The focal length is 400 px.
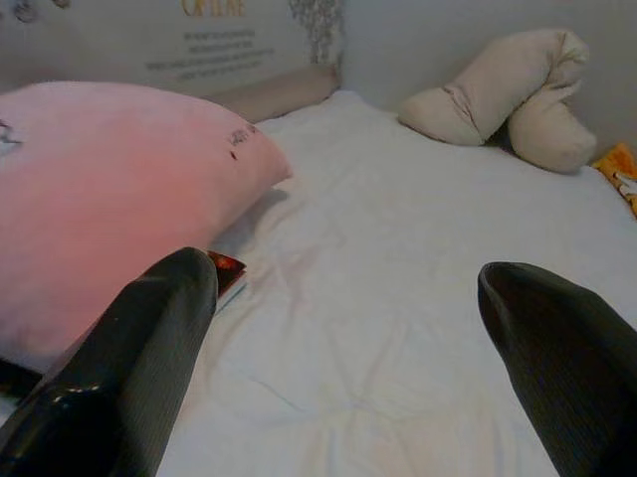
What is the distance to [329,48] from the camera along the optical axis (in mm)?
1200

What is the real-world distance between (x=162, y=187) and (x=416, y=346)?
10.80 inches

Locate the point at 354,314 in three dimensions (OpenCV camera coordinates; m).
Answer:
(0.039, 0.080, 0.416)

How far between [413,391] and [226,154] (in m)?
0.283

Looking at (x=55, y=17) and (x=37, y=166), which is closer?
(x=37, y=166)

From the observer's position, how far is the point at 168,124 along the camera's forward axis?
384 millimetres

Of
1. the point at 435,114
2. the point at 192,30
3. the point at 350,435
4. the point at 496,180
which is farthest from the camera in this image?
the point at 435,114

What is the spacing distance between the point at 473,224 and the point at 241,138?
40.5cm

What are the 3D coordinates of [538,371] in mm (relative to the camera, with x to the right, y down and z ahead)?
(44, 26, 79)

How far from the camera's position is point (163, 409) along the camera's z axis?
0.232 ft

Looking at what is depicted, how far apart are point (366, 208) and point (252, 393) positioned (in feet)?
1.241

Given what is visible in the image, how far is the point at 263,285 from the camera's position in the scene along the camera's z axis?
42.8cm

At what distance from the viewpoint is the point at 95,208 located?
0.869 ft

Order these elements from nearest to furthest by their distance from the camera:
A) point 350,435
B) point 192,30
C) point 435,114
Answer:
1. point 350,435
2. point 192,30
3. point 435,114

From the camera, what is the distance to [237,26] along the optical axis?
79.4 cm

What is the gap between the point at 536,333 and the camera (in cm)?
7.9

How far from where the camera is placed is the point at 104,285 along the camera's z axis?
0.244m

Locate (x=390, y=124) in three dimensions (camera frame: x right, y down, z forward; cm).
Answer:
(19.7, -30.1, 107.0)

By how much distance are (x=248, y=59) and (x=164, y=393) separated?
2.923 feet

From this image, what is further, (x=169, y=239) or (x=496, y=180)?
(x=496, y=180)

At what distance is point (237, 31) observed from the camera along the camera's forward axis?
0.798 meters

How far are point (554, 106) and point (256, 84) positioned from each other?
0.714m
